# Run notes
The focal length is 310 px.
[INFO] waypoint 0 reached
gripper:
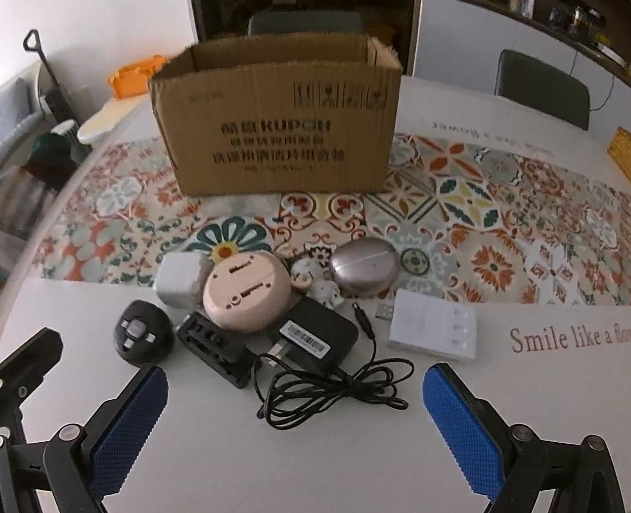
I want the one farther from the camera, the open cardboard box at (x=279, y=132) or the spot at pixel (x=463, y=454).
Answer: Seen from the camera, of the open cardboard box at (x=279, y=132) and the spot at pixel (x=463, y=454) the further one is the open cardboard box at (x=279, y=132).
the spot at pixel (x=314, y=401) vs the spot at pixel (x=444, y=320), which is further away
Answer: From the camera's viewpoint, the farther of the spot at pixel (x=314, y=401) and the spot at pixel (x=444, y=320) is the spot at pixel (x=444, y=320).
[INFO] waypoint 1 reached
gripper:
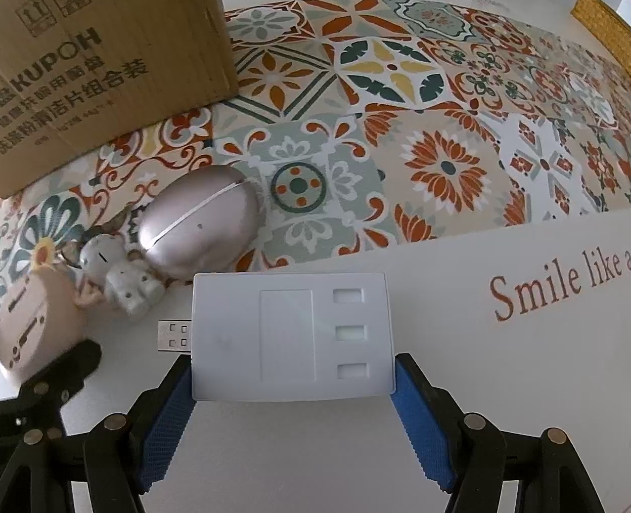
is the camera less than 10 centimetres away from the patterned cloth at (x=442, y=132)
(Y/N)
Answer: N
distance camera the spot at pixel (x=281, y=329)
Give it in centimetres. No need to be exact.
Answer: In this image, the depth of the spot at pixel (x=281, y=329) is roughly 11 centimetres.
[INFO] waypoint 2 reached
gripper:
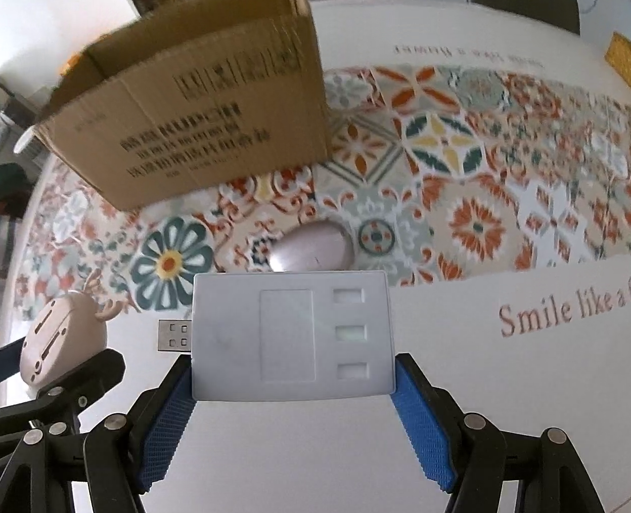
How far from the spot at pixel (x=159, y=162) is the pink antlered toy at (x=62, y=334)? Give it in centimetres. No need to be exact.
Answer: The distance of the pink antlered toy at (x=62, y=334) from the spot at pixel (x=159, y=162) is about 18 centimetres.
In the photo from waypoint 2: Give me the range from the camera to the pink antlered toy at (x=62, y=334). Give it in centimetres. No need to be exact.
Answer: The pink antlered toy at (x=62, y=334) is at a depth of 11 centimetres.
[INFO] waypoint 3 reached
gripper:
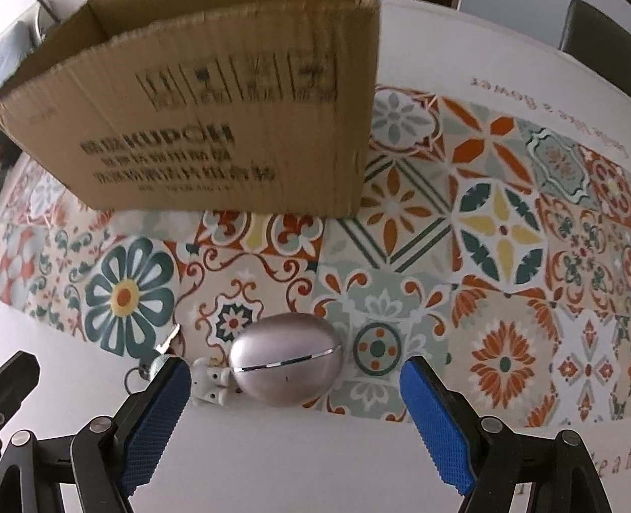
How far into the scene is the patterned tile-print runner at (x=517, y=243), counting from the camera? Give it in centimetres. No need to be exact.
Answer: The z-distance from the camera to the patterned tile-print runner at (x=517, y=243) is 20 centimetres.
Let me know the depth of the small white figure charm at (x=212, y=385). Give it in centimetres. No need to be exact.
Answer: The estimated depth of the small white figure charm at (x=212, y=385) from the camera is 16 centimetres.
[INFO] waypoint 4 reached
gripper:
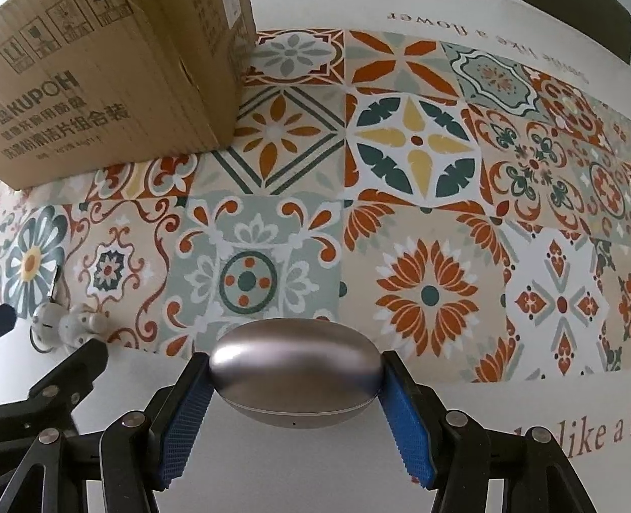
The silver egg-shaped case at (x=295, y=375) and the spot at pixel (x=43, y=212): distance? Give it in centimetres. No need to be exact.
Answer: The distance separating the silver egg-shaped case at (x=295, y=375) and the spot at pixel (x=43, y=212) is roughly 24 centimetres.
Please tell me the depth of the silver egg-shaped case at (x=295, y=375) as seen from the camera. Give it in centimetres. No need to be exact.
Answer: The silver egg-shaped case at (x=295, y=375) has a depth from the camera of 9 centimetres.
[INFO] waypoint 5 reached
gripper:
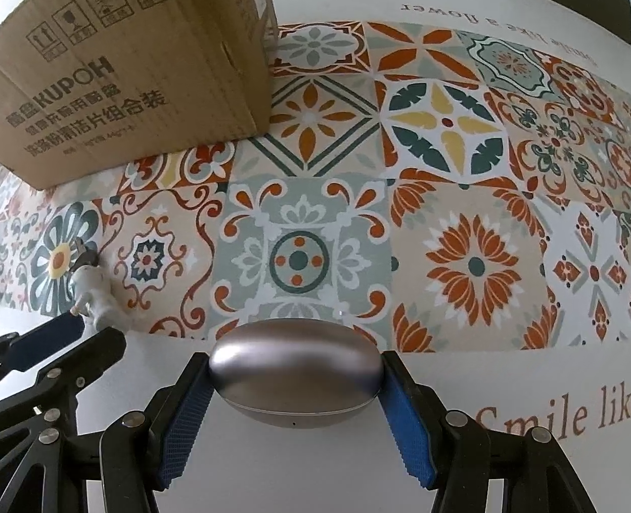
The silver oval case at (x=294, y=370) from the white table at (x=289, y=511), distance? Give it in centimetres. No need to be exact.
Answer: Going straight from the silver oval case at (x=294, y=370) to the white table at (x=289, y=511) covers 9 centimetres.
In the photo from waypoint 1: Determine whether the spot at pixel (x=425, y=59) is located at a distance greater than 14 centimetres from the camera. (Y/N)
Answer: Y
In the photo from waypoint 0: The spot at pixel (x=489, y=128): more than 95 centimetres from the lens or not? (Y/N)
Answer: N
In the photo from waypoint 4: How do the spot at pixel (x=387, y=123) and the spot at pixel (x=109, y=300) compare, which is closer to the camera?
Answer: Of the spot at pixel (x=387, y=123) and the spot at pixel (x=109, y=300), the one in front from the camera's view is the spot at pixel (x=109, y=300).
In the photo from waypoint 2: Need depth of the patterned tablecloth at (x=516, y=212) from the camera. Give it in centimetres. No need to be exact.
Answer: The distance between the lens and the patterned tablecloth at (x=516, y=212) is 24 centimetres.
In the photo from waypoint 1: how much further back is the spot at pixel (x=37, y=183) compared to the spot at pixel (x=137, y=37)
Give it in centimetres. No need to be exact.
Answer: The spot at pixel (x=37, y=183) is more remote from the camera than the spot at pixel (x=137, y=37) by 6 centimetres.
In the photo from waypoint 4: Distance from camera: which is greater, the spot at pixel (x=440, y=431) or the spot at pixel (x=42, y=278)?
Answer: Looking at the spot at pixel (x=440, y=431) and the spot at pixel (x=42, y=278), the one further back is the spot at pixel (x=42, y=278).
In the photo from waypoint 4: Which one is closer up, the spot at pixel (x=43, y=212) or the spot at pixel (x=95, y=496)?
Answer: Of the spot at pixel (x=95, y=496) and the spot at pixel (x=43, y=212), the one nearer the lens is the spot at pixel (x=95, y=496).
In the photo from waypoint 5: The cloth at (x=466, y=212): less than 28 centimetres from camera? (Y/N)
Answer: Y
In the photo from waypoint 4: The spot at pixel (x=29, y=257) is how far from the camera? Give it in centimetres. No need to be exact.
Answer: The distance between the lens and the spot at pixel (x=29, y=257) is 17 centimetres.
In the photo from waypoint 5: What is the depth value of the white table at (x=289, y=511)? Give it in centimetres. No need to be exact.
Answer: The distance between the lens and the white table at (x=289, y=511) is 11 centimetres.
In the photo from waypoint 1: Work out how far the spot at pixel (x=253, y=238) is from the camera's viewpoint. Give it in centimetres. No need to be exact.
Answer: The range from the camera to the spot at pixel (x=253, y=238) is 14 centimetres.
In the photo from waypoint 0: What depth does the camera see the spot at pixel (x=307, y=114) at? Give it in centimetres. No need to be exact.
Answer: Seen from the camera, the spot at pixel (x=307, y=114) lies at a depth of 26 centimetres.
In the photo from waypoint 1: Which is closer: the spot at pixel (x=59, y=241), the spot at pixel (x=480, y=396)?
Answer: In the depth comparison of the spot at pixel (x=59, y=241) and the spot at pixel (x=480, y=396), the closer one is the spot at pixel (x=480, y=396).
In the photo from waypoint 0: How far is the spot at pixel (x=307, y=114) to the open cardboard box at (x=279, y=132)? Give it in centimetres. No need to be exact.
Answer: A straight line from the spot at pixel (x=307, y=114) to the open cardboard box at (x=279, y=132) would be 3 centimetres long.
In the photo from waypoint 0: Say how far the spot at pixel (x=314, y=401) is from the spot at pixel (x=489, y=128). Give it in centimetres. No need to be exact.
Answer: Going straight from the spot at pixel (x=314, y=401) to the spot at pixel (x=489, y=128) covers 56 centimetres.
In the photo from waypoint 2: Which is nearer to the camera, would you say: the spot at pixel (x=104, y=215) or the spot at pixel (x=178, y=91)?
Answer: The nearer to the camera, of the spot at pixel (x=104, y=215) and the spot at pixel (x=178, y=91), is the spot at pixel (x=178, y=91).
